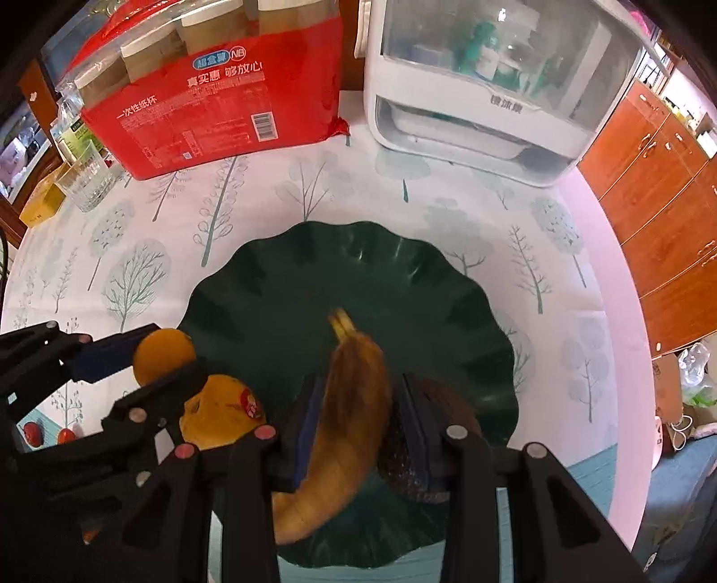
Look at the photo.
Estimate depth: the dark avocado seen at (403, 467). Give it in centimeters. ~11.7cm
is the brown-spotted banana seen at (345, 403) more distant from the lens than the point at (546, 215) no
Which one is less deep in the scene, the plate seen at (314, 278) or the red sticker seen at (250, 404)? the red sticker
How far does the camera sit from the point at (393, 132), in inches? ~9.8in
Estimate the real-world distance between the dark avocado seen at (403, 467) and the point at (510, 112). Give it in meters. ~0.281m
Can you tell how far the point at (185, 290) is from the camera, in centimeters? ~19.9cm
